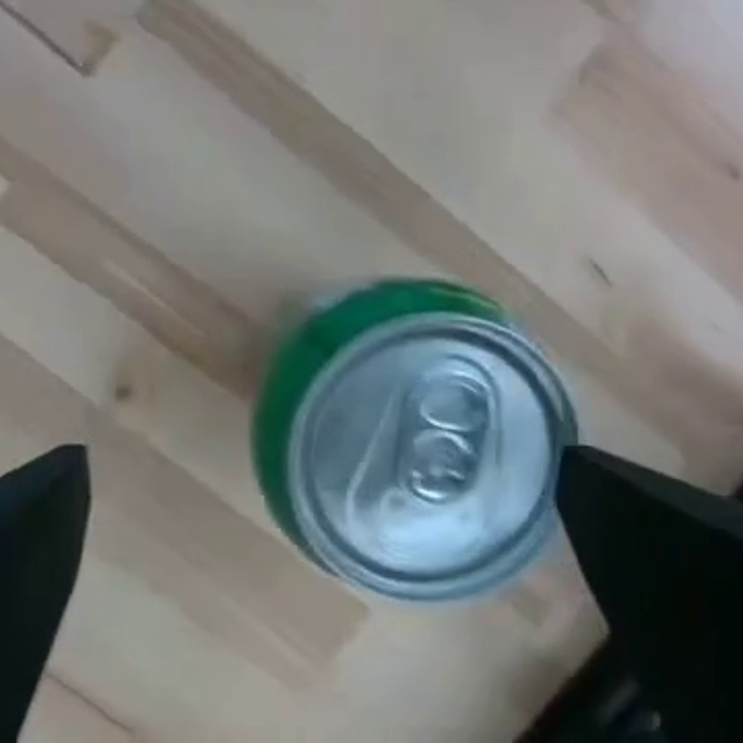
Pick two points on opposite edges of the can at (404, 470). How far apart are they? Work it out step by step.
True size ≈ 5.9 cm
Edges: (375, 591), (450, 284)
Apparent size = √((450 − 375)² + (591 − 284)²) = 316 px
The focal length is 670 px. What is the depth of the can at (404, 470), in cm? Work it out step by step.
Distance = focal length × true size / apparent size = 670 × 5.9 / 316 = 12.5 cm
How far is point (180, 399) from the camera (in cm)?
24.1
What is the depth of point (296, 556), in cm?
25.1
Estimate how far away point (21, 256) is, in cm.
23.2
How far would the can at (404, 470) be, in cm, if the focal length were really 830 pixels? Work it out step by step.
Distance = focal length × true size / apparent size = 830 × 5.9 / 316 = 15.5 cm
